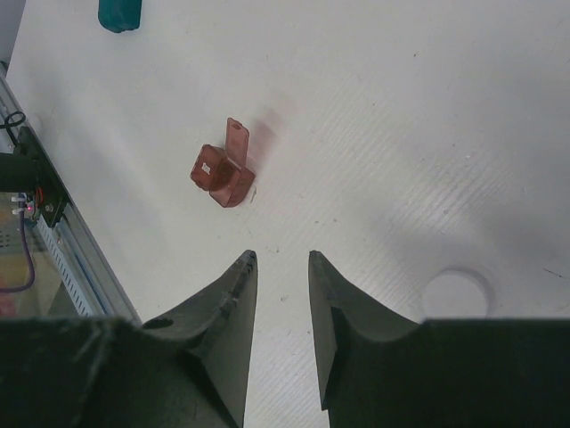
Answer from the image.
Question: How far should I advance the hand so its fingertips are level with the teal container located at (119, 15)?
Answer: The teal container located at (119, 15): 0.362 metres.

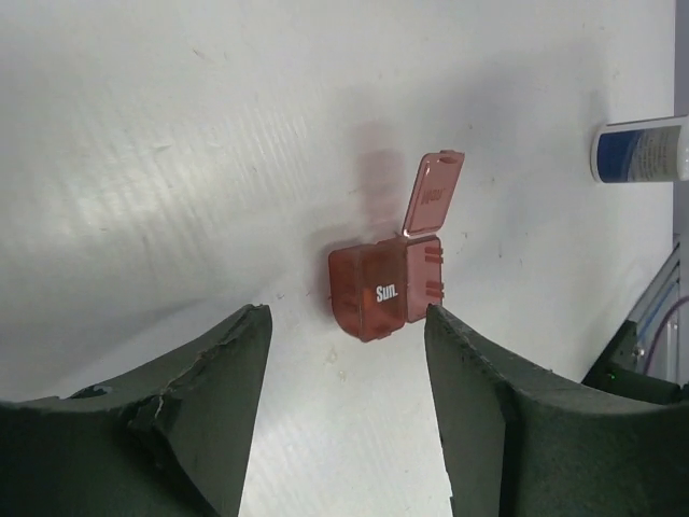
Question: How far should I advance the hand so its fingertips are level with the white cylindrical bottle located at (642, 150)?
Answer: The white cylindrical bottle located at (642, 150): 0.199 metres.

